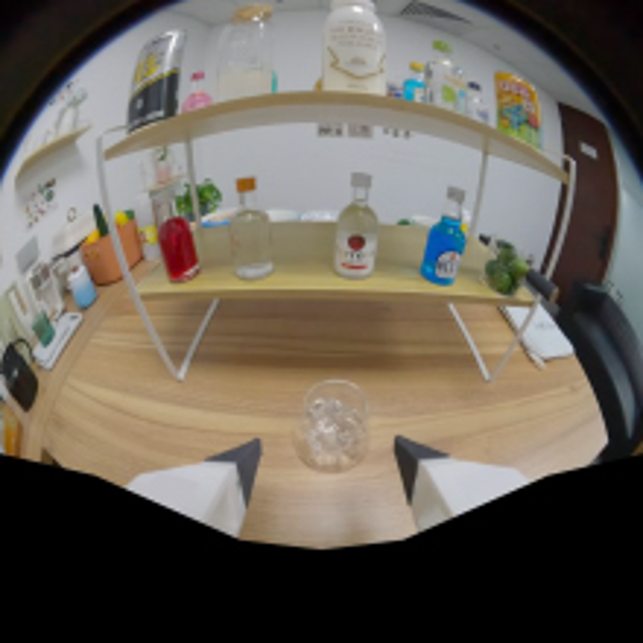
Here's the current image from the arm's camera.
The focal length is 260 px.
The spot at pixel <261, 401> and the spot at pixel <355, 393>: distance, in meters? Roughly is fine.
About 0.13 m

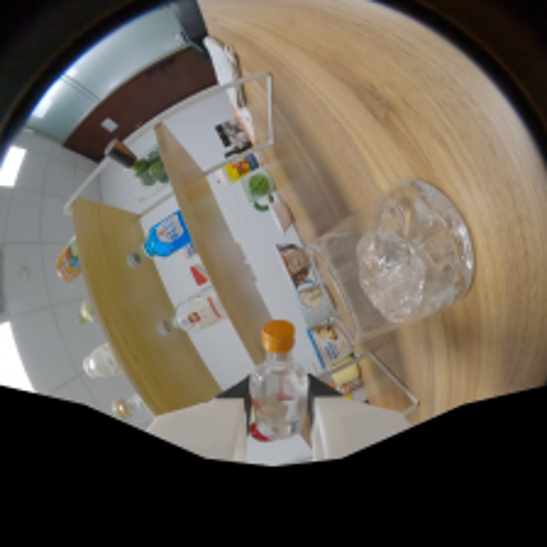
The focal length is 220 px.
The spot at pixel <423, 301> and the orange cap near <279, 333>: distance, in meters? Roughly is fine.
About 0.07 m

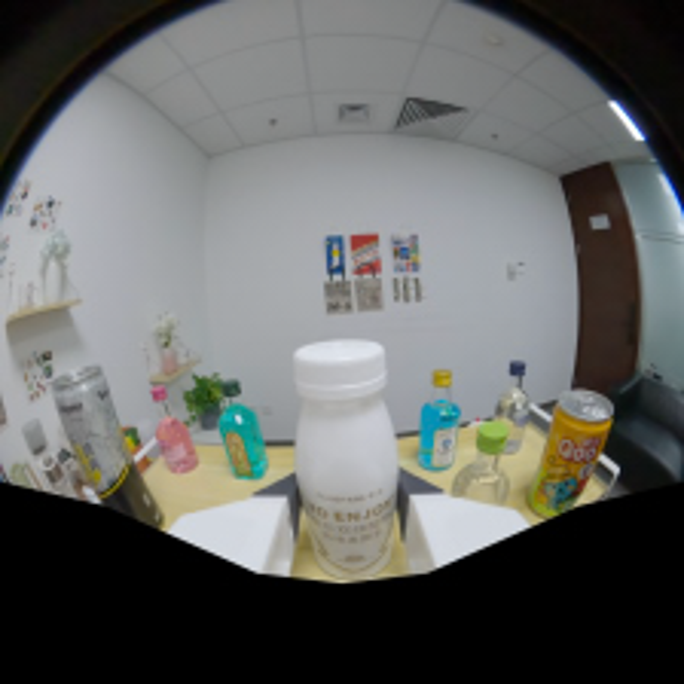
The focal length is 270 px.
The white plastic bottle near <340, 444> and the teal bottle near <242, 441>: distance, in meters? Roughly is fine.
About 0.16 m

